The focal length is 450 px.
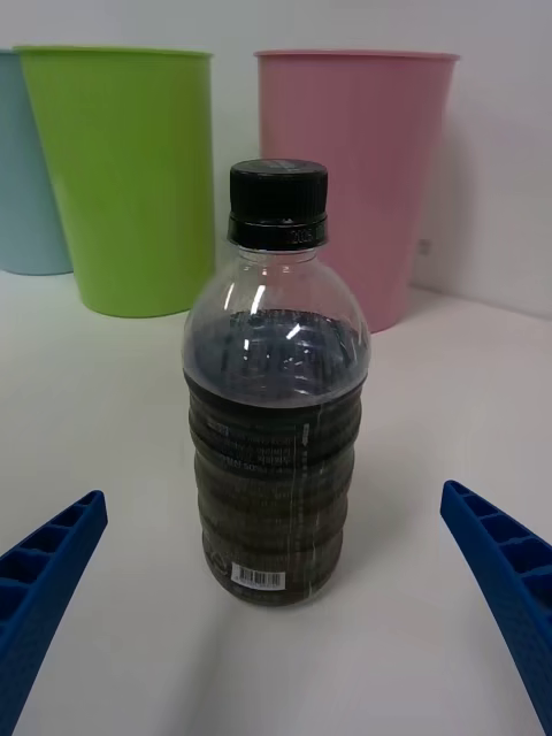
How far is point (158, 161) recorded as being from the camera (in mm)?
380

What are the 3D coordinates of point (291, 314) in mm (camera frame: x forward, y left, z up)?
(142, -6, 18)

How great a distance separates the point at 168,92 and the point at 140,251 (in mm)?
132

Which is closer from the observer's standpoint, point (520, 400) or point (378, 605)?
point (378, 605)

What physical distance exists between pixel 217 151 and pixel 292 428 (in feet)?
1.777

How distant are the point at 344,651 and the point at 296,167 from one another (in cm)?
19.3

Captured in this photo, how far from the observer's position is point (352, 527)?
0.812ft

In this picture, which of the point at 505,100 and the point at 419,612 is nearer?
the point at 419,612

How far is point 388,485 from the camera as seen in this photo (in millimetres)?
273

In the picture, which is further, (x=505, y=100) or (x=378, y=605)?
(x=505, y=100)

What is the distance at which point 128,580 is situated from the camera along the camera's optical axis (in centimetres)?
21.8

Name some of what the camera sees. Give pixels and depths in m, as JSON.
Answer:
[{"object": "bottle", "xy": [277, 391], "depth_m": 0.141}]

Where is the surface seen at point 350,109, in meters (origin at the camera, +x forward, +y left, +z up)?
(0.323, -0.057, 0.189)

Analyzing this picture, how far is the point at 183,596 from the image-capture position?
21.2 cm

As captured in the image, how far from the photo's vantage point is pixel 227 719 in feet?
0.563

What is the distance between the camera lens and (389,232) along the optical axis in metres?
0.382

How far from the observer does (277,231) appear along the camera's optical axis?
13.2 cm

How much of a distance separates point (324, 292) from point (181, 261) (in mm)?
319
